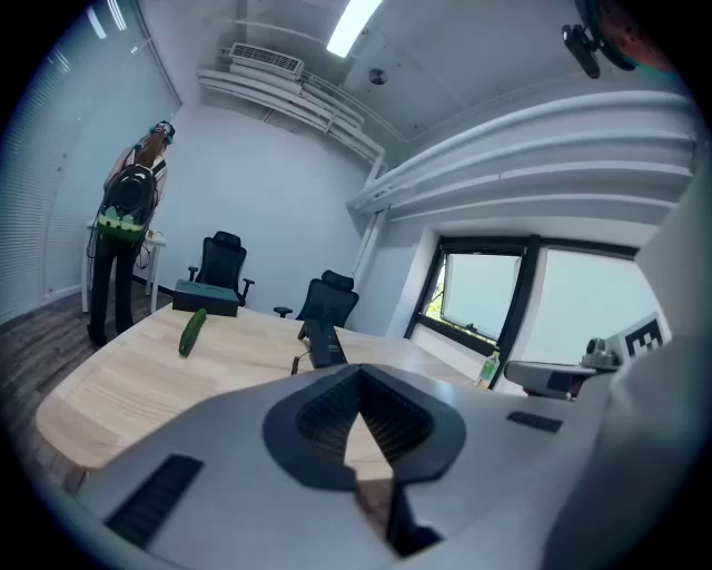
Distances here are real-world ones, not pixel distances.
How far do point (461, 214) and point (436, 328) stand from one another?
0.991 m

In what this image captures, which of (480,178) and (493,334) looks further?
(493,334)

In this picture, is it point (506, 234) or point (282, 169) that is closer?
point (506, 234)

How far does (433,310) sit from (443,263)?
50.8cm

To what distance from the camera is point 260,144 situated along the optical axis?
1550mm

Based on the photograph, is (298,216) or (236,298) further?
(298,216)

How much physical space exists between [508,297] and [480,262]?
407 millimetres

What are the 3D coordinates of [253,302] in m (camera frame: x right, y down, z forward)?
(-1.273, 0.227, 1.874)

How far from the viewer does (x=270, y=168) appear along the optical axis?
5.497ft

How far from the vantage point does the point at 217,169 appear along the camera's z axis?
1.399 metres

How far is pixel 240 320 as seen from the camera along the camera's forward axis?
0.545m

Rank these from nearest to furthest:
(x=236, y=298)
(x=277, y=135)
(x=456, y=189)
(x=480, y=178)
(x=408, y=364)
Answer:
1. (x=236, y=298)
2. (x=408, y=364)
3. (x=480, y=178)
4. (x=456, y=189)
5. (x=277, y=135)

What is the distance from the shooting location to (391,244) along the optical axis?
190.2 cm

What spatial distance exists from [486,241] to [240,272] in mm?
2526

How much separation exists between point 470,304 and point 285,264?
6.814ft

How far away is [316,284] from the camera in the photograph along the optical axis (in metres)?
1.607

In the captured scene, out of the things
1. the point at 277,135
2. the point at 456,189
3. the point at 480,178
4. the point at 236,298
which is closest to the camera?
the point at 236,298

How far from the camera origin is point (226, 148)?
1379mm

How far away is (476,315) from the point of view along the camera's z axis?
4.420 ft

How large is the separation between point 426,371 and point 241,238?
84.48 inches

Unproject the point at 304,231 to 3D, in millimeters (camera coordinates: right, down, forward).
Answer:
(-655, -662, 2001)

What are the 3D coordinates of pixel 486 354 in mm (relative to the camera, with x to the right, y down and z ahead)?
(910, 496, 954)

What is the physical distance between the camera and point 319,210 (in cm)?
203.5
